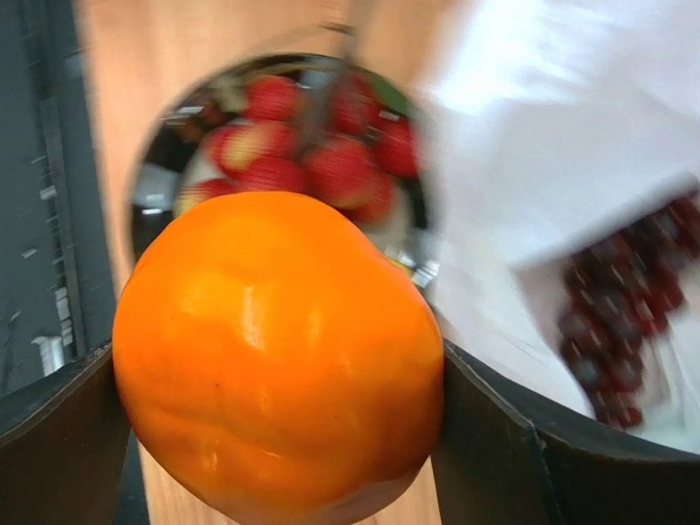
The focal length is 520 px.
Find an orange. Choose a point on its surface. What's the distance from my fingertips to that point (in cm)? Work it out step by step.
Where the fingertips would meet: at (273, 350), depth ≈ 14.9 cm
Orange: at (279, 347), depth ≈ 10.2 cm
Ahead = object depth − fingertip depth = 10.2 − 14.9 = -4.7 cm
Right of the fingertips ≈ 0.2 cm
Down from the fingertips ≈ -0.6 cm
Straight-line distance = √(ahead² + right² + down²) = √((-4.7)² + 0.2² + (-0.6)²) = 4.7 cm
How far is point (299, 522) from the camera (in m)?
0.115
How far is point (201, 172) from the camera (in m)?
0.362
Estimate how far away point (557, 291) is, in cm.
37.2
